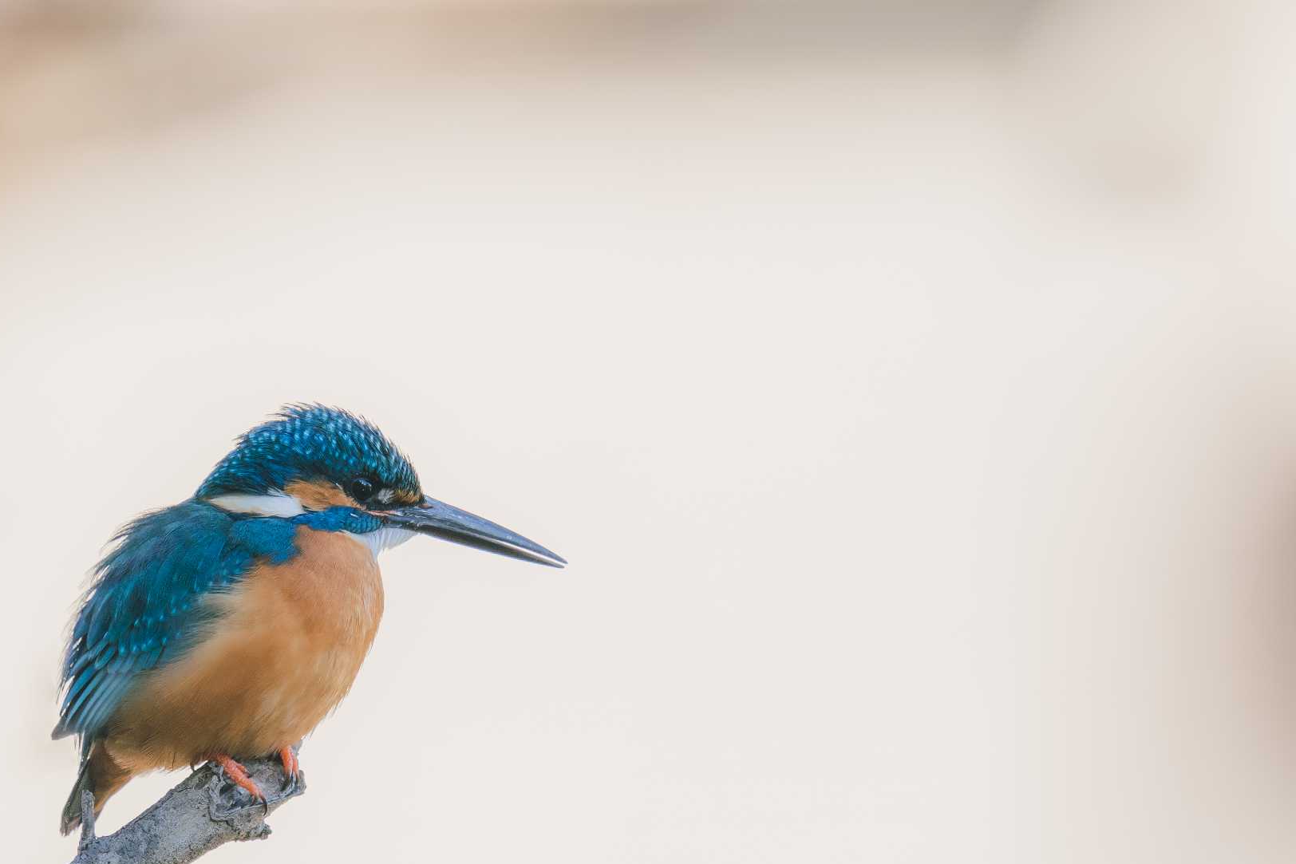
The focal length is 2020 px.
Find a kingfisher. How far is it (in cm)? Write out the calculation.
Location: (249, 606)
Edges: (62, 817), (405, 459)
Span in pixels = sqrt((405 - 62)^2 + (817 - 459)^2) = 496 px
True span: about 9.4 cm
Depth = focal length * true span / span in pixels = 2020 * 9.4 / 496 = 38.3 cm
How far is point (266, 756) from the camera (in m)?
0.379
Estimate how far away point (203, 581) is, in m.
0.379
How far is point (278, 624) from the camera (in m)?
0.377
